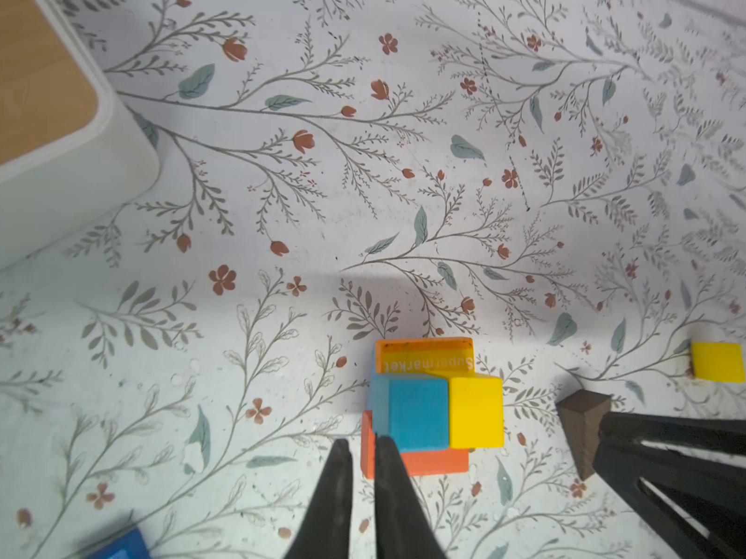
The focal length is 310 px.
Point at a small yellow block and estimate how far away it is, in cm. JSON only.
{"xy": [717, 362], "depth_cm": 27.2}
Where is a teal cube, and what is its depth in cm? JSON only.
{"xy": [418, 413], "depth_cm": 14.1}
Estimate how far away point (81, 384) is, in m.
0.173
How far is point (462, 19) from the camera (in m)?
0.273
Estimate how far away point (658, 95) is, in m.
0.327
